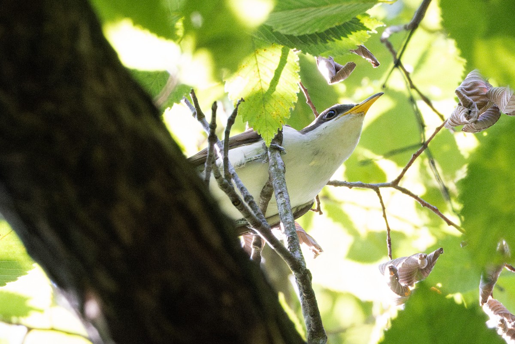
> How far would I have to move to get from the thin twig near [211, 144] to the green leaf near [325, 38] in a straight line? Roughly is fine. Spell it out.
nine centimetres
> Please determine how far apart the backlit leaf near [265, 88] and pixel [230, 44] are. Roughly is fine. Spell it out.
eighteen centimetres
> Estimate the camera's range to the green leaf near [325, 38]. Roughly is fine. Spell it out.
forty-one centimetres
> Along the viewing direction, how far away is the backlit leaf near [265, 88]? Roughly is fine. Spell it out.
forty-three centimetres
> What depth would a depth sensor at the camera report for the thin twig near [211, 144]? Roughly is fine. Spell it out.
thirty-eight centimetres
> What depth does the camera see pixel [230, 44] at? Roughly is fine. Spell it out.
twenty-five centimetres
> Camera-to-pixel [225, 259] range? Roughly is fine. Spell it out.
twenty-seven centimetres
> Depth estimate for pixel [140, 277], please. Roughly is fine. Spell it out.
twenty-six centimetres
